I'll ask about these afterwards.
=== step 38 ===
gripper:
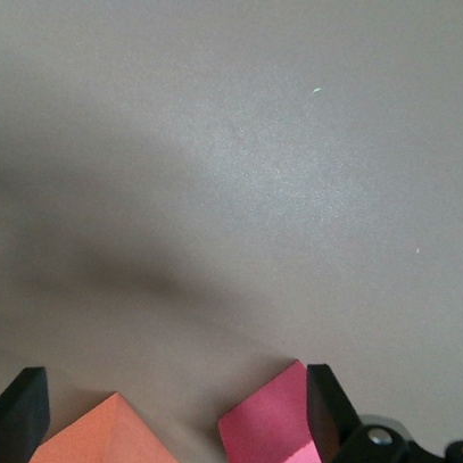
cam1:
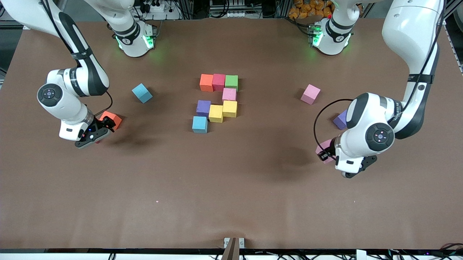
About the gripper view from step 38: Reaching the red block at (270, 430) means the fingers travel 1.7in right, 2.1in down and 1.7in forward.
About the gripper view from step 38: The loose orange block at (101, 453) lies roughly 2.7in from the fingertips.
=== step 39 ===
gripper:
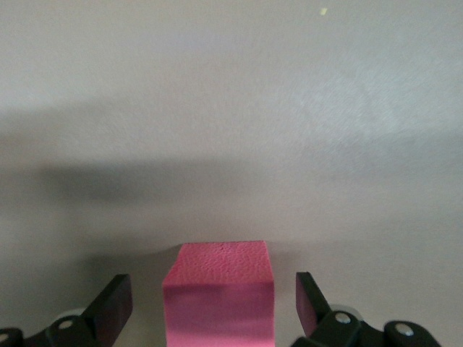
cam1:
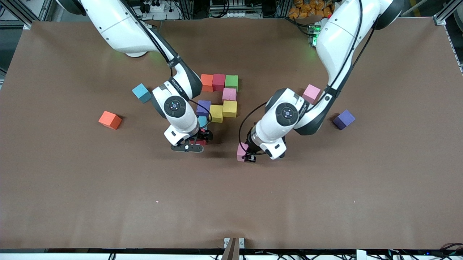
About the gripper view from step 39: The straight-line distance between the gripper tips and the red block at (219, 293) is 1.0in.
